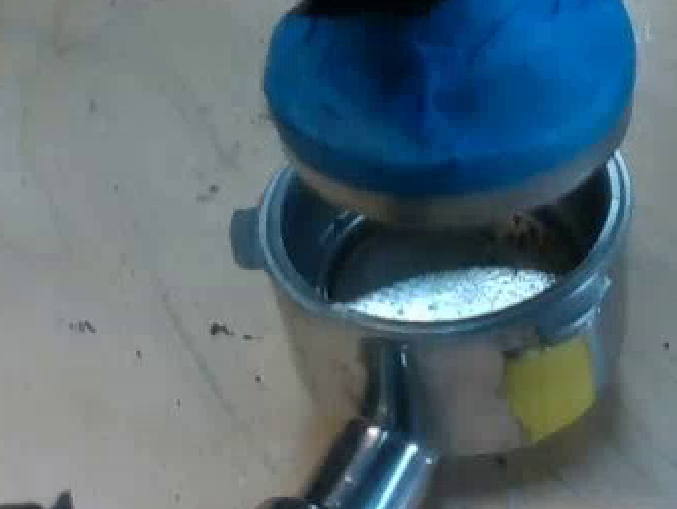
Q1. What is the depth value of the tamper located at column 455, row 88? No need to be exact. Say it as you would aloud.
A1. one hundred fifty millimetres

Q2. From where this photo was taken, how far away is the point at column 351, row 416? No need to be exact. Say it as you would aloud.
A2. one hundred ninety-nine millimetres

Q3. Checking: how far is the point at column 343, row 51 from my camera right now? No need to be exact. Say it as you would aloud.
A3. one hundred fifty-four millimetres

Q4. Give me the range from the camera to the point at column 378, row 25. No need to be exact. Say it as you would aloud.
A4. one hundred fifty millimetres

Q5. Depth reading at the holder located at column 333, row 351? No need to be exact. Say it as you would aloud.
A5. one hundred eighty-nine millimetres

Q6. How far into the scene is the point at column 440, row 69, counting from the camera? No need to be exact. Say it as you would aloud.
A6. one hundred forty-nine millimetres

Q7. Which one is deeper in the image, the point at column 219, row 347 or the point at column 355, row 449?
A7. the point at column 219, row 347

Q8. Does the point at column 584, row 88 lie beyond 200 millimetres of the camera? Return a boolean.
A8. false

